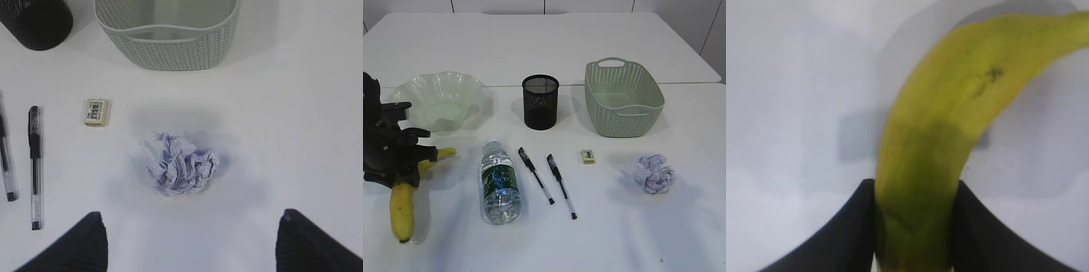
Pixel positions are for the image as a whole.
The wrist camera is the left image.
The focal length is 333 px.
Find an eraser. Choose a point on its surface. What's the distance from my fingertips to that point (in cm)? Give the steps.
Where the fingertips would meet: pixel (189, 220), depth ≈ 12.1 cm
Eraser: pixel (95, 112), depth ≈ 39.3 cm
Ahead = object depth - fingertip depth = 39.3 - 12.1 = 27.2 cm
Right of the fingertips ≈ -11.3 cm
Down from the fingertips ≈ -7.0 cm
Distance = sqrt(ahead^2 + right^2 + down^2) = sqrt(27.2^2 + (-11.3)^2 + (-7.0)^2) = 30.3 cm
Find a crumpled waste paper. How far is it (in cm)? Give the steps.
Location: (180, 164)
Edges: (146, 166), (218, 158)
Size in the image = sqrt((218 - 146)^2 + (166 - 158)^2) = 72 px
True size ≈ 7.5 cm
Depth = focal length * true size / size in the image = 333 * 7.5 / 72 = 34.7 cm
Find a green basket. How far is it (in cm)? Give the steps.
Location: (167, 41)
Edges: (107, 36), (233, 36)
Size in the image = 233 - 107 = 126 px
True size ≈ 13.3 cm
Depth = focal length * true size / size in the image = 333 * 13.3 / 126 = 35.2 cm
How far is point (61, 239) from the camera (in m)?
0.096
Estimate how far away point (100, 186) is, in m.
0.375
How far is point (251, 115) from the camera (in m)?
0.382
